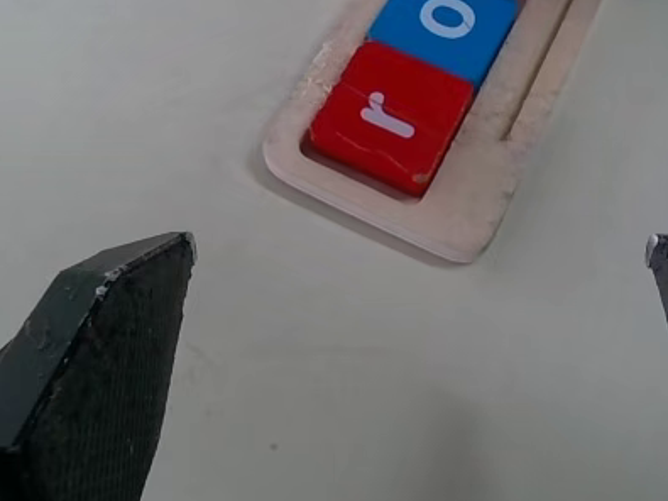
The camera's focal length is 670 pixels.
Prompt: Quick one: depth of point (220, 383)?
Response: 14.7 cm.

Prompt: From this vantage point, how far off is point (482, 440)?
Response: 14.2 cm.

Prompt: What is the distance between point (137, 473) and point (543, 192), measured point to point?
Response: 11.7 cm.

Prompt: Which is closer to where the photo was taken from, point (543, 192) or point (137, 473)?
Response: Point (137, 473).

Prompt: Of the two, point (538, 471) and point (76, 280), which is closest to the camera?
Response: Point (76, 280).

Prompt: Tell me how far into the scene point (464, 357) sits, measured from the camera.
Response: 14.9 cm.

